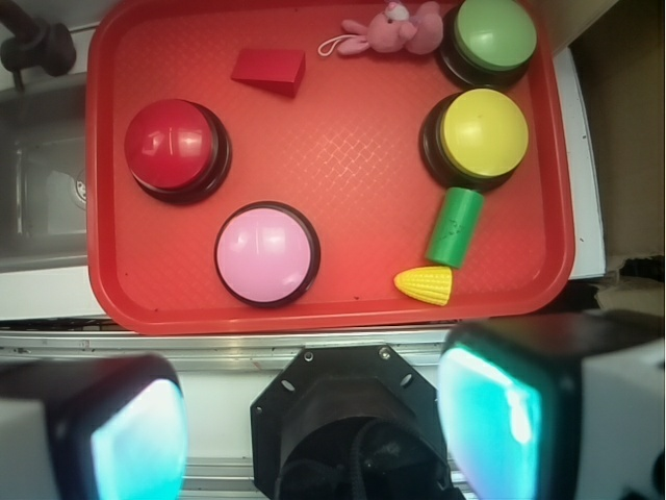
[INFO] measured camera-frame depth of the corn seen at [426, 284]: 27cm
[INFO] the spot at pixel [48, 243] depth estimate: 30cm
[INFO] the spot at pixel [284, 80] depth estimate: 28cm
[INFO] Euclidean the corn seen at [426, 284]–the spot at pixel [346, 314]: 7cm
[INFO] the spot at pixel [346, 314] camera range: 28cm
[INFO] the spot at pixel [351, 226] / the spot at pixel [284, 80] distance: 13cm
